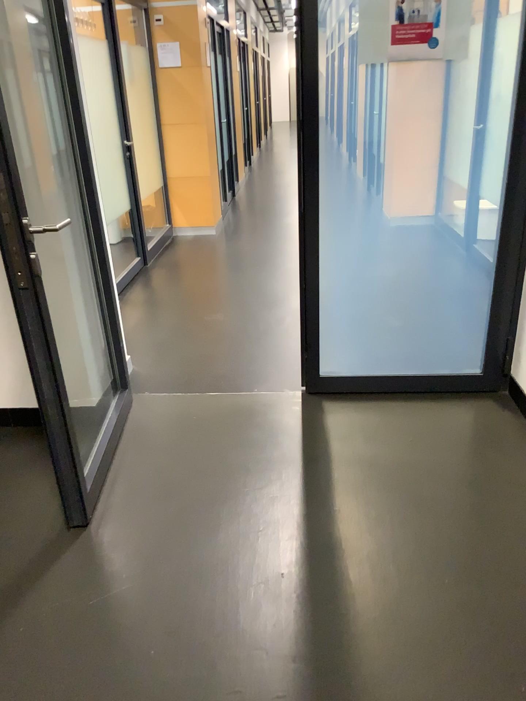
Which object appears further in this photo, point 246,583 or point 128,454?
point 128,454

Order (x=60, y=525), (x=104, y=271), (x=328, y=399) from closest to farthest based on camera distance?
(x=60, y=525), (x=104, y=271), (x=328, y=399)

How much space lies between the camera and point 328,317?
2639 mm

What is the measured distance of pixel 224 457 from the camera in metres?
2.39

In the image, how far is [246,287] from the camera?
436cm

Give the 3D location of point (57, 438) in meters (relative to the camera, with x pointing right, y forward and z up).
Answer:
(-0.66, 1.88, -0.31)

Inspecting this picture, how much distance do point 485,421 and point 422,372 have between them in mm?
377

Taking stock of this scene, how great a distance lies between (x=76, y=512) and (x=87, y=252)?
1062 millimetres

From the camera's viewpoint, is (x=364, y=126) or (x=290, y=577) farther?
(x=364, y=126)

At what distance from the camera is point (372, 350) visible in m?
2.74

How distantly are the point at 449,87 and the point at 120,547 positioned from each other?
2.08 meters

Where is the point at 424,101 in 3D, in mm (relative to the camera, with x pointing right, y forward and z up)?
(637, 2268, 945)

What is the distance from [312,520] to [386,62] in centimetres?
173

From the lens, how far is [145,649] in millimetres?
1575

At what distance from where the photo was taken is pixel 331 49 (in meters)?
2.21

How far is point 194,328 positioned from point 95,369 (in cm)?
105

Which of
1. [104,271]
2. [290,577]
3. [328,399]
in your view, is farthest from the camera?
[328,399]

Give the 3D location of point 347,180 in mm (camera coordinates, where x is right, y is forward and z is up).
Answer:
(359, 2416, 675)

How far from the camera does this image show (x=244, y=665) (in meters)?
1.52

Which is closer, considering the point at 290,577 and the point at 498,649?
the point at 498,649

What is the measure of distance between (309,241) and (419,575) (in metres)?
1.40

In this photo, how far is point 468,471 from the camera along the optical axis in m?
2.23

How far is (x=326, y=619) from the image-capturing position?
1.64 metres
